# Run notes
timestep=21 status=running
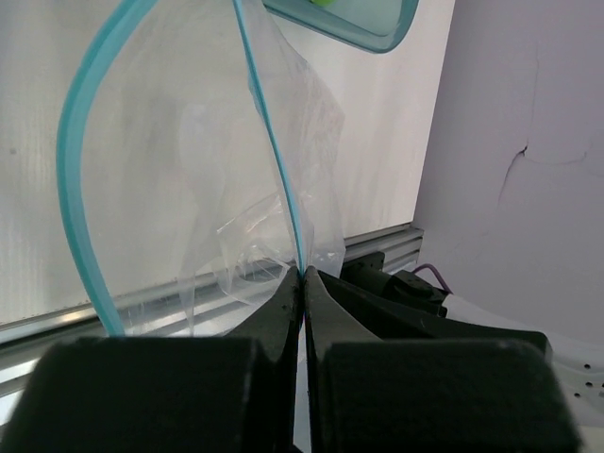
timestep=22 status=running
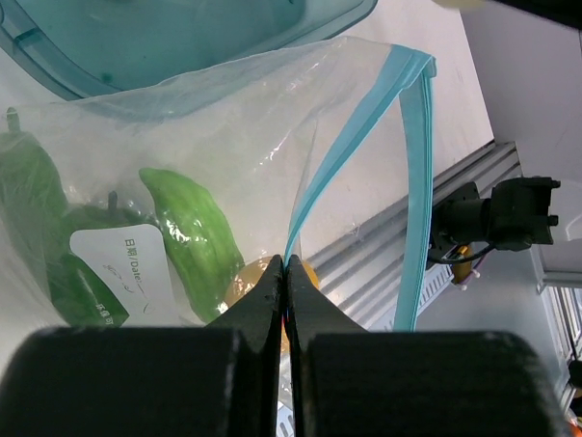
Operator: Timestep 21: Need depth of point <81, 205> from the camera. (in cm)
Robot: Its depth is about 23.6 cm.
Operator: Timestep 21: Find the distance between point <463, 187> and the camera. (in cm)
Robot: 74.9 cm from the camera.
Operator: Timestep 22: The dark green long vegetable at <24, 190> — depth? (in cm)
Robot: The dark green long vegetable at <24, 190> sits about 25.5 cm away.
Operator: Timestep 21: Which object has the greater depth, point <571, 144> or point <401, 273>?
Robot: Point <571, 144> is more distant.
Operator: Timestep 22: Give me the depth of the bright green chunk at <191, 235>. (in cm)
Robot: The bright green chunk at <191, 235> sits about 25.5 cm away.
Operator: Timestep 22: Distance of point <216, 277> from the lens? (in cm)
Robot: Around 26.2 cm.
